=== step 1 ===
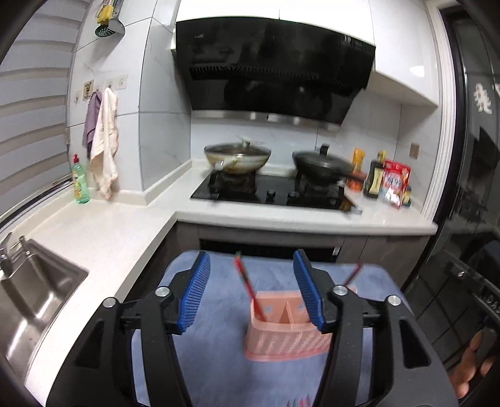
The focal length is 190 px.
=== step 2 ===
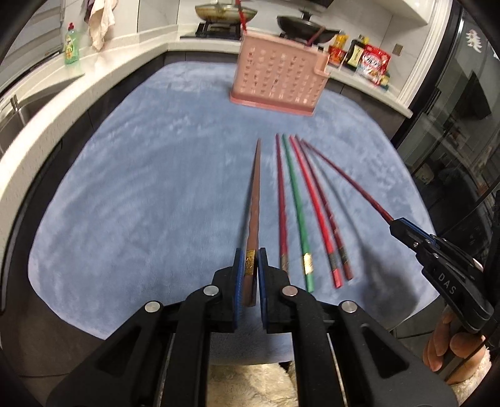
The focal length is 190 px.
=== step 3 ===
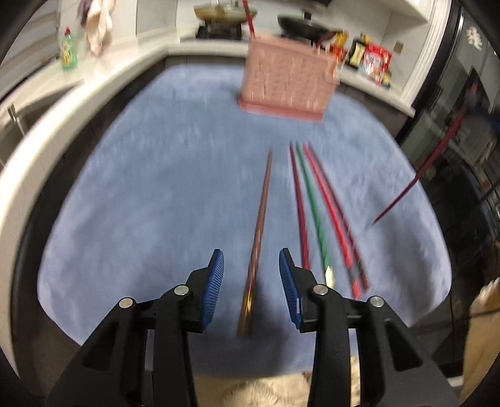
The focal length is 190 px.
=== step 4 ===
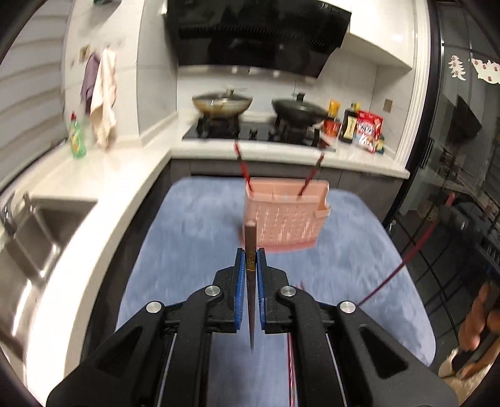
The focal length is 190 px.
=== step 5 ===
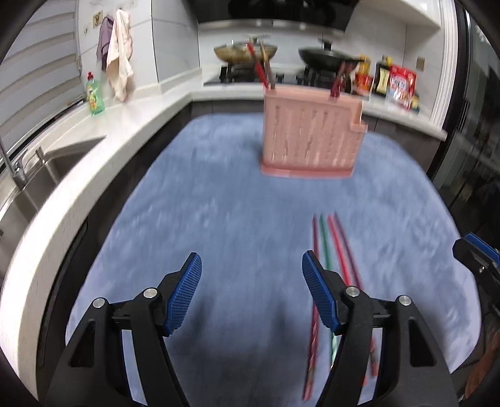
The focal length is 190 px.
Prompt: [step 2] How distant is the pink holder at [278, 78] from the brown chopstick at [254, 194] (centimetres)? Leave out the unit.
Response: 25.0

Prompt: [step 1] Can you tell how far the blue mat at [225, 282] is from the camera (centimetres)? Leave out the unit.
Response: 46.5

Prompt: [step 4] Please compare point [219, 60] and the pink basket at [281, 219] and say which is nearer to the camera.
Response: pink basket at [281, 219]

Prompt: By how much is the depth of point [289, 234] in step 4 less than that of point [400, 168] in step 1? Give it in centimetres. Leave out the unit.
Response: 43.7

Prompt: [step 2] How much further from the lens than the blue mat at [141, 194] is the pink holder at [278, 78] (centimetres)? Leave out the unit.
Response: 11.4

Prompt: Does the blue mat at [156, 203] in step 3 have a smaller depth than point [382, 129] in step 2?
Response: yes

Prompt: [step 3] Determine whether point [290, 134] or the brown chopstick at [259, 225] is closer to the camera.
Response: brown chopstick at [259, 225]

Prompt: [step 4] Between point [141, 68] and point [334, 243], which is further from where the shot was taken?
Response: point [141, 68]

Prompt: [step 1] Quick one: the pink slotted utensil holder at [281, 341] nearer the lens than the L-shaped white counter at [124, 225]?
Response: yes

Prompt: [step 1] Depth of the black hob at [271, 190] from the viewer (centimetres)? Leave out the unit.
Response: 81.0

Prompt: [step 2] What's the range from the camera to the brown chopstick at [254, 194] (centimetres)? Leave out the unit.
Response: 19.9

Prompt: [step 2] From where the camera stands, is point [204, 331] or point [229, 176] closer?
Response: point [204, 331]

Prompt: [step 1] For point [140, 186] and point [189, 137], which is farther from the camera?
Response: point [189, 137]

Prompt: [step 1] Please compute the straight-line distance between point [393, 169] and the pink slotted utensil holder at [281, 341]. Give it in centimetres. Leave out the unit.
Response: 107.7

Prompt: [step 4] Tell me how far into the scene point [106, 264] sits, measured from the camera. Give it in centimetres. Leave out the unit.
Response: 29.6

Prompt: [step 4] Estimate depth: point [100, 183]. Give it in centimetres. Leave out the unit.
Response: 46.9

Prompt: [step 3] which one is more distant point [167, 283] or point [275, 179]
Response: point [275, 179]

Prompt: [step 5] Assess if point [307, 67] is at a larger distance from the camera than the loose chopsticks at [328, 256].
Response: yes

